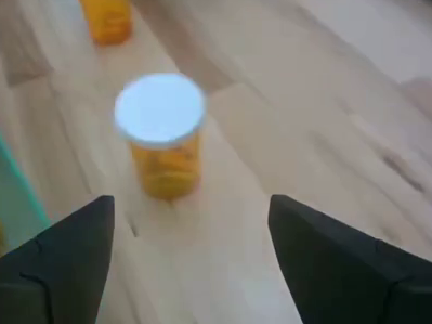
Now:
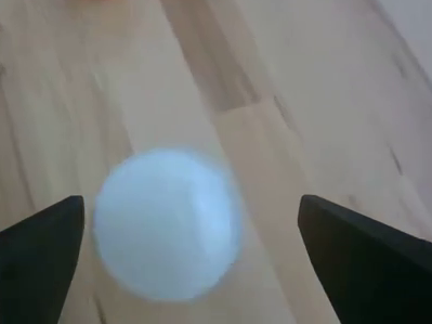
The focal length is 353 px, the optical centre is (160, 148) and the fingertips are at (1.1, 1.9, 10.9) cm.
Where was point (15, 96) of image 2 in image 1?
[66, 107]
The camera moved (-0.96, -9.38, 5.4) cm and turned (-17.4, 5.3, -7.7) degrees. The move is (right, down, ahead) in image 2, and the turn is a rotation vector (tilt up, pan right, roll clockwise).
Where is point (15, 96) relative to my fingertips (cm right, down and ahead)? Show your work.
Match in image 1: (66, 107)
Lens distortion: small
With the camera's turn undone = (66, 107) rotated by (17.4, -5.3, 7.7) degrees = (34, -29)
Disparity in y = -29 - 96 = -125 px
Pixels from centre = -29 - 148 = -177 px
Depth = (focal length * move down - pixels from centre * move ahead) / disparity = (353 * (-9.38) - (-177) * 5.4) / (-125) = (-3311.14 - (-955.8)) / (-125) = -2355.34 / (-125) = 18.8 cm
Right of the camera = (x - centre x) * depth / focal length = (15 - 160) * 18.8 / 353 = -7.7 cm
Down from the camera = (y - centre y) * depth / focal length = (96 - 148) * 18.8 / 353 = -2.8 cm
From the fingertips = (right, down, depth) - fingertips = (-7.7, -2.8, 18.8) - (1.1, 1.9, 10.9) = (-8.8, -4.7, 7.9) cm
If I closed now, would that point be between the fingertips? no
